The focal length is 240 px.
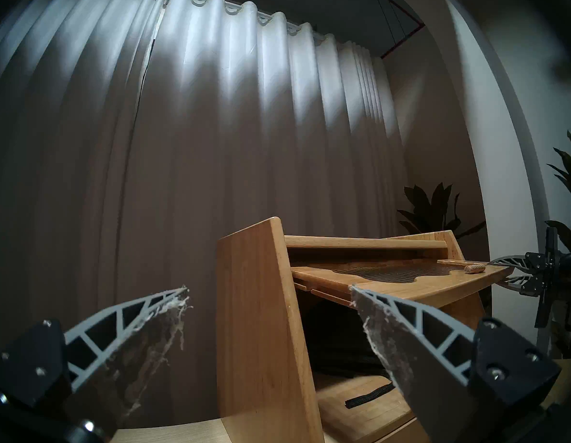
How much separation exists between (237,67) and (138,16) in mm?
653

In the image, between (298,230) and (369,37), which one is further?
(369,37)

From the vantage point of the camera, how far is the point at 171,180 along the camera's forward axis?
3.293 feet

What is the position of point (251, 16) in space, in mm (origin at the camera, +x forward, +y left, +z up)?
(1448, 228, 1441)

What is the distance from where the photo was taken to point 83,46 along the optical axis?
34.92 inches

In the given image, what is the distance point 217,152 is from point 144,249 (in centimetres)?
57.4

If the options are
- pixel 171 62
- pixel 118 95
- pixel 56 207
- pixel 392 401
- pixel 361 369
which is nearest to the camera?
pixel 392 401

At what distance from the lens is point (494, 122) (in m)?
0.86

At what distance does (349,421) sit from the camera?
8.53 inches

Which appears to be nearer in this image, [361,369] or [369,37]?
[361,369]

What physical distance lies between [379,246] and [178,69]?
136.2cm

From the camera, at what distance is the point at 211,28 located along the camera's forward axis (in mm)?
1265

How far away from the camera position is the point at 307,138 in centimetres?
145.8

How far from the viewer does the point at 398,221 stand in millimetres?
1638

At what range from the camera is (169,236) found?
948mm

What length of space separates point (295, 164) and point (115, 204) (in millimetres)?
910

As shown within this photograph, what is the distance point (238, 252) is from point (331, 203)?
110.2 centimetres

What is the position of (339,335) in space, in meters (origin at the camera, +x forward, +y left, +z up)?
(0.349, -0.084, -0.176)

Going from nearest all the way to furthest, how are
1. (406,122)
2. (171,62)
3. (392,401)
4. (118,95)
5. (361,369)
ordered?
(392,401) → (361,369) → (118,95) → (171,62) → (406,122)

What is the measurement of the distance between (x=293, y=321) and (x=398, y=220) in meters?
1.64

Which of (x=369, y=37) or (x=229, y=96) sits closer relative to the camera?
(x=229, y=96)

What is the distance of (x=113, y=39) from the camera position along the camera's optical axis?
3.197ft

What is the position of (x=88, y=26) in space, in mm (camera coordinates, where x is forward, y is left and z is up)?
(912, 1073, 1088)
